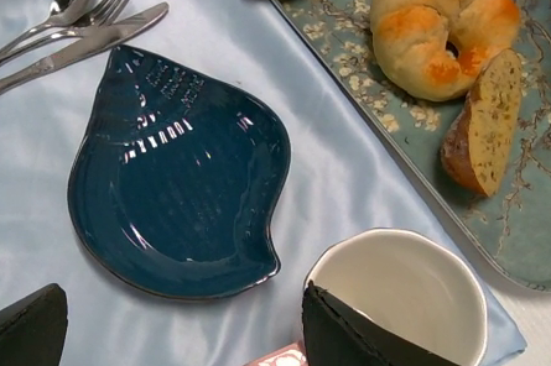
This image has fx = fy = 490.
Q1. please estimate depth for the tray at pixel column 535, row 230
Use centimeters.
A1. 33.3 cm

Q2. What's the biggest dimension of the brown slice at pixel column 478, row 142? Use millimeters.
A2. 98 mm

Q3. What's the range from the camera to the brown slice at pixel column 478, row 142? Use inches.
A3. 12.2 in

